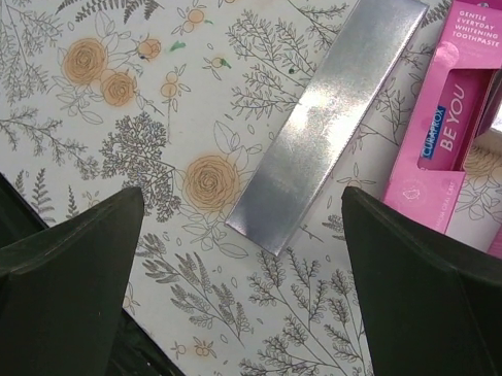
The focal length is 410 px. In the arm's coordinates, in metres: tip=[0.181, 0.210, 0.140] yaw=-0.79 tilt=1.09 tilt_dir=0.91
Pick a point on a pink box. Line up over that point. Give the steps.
Pink box: at (426, 180)
Spot straight below the gripper: (276, 207)
Error right in the image ≈ 0.083 m
Error up in the image ≈ 0.014 m
Image right, in the arm's axes = (cos(yaw), sin(yaw)) = (cos(-0.79), sin(-0.79)) = (0.704, -0.710)
Image up, in the arm's axes = (-sin(yaw), cos(yaw)) = (0.710, 0.704)
Move = error right × image right + error up × image up = 0.083 × (0.704, -0.710) + 0.014 × (0.710, 0.704) = (0.068, -0.049) m
New position = tip + move = (0.181, 0.210) + (0.068, -0.049) = (0.249, 0.161) m
Distance to move = √(0.068² + (-0.049)²) = 0.084 m
Already lined up (within 0.02 m)? 0.084 ≥ 0.02, so no
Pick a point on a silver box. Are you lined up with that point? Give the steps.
Silver box: at (380, 26)
Spot straight below the gripper: (276, 207)
Error right in the image ≈ 0.062 m
Error up in the image ≈ 0.101 m
Image right, in the arm's axes = (cos(yaw), sin(yaw)) = (cos(-0.79), sin(-0.79)) = (0.704, -0.710)
Image up, in the arm's axes = (-sin(yaw), cos(yaw)) = (0.710, 0.704)
Move = error right × image right + error up × image up = 0.062 × (0.704, -0.710) + 0.101 × (0.710, 0.704) = (0.115, 0.027) m
New position = tip + move = (0.181, 0.210) + (0.115, 0.027) = (0.296, 0.237) m
Distance to move = √(0.115² + 0.027²) = 0.118 m
Lined up (within 0.02 m)? 0.118 ≥ 0.02, so no
